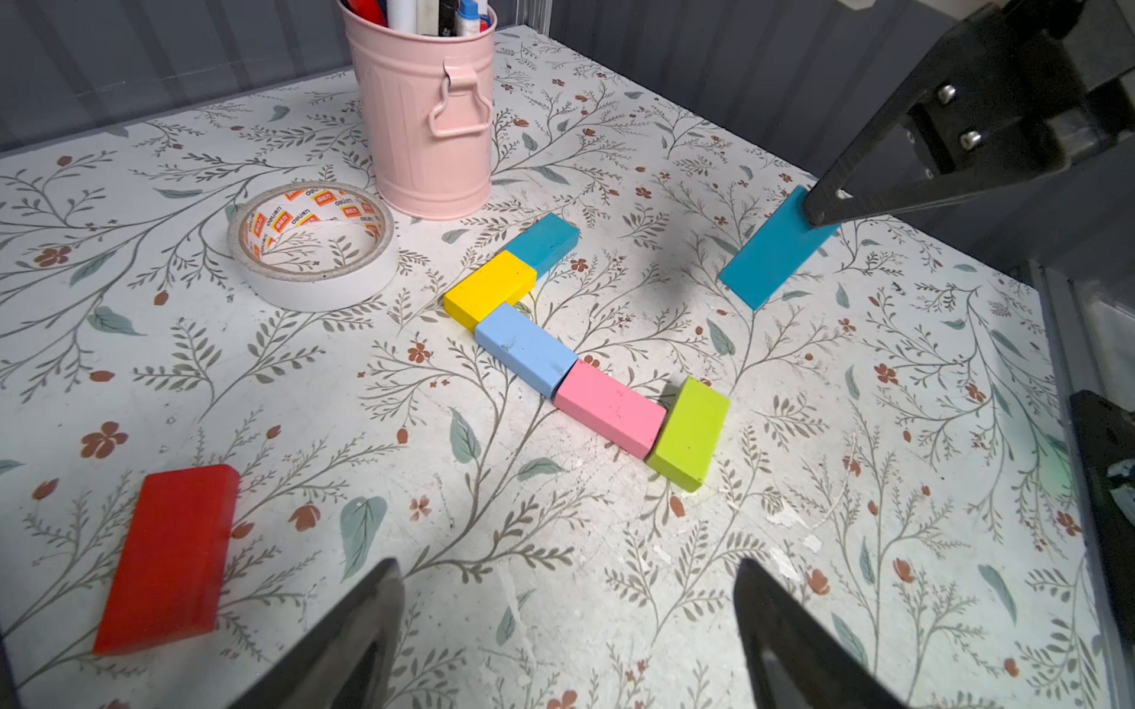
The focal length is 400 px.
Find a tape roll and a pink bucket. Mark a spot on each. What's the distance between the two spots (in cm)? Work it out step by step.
Tape roll: pixel (313, 247), depth ~ 27.4 cm
Pink bucket: pixel (423, 77), depth ~ 23.7 cm
Offset across the image ~ 12.3 cm
Depth offset = 27.4 - 23.7 = 3.7 cm
Straight-line distance = sqrt(offset across the image**2 + depth offset**2) = sqrt(12.3**2 + 3.7**2) = 12.8 cm
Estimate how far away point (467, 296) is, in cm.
25.5
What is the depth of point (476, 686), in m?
0.161
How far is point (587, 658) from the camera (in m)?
0.173
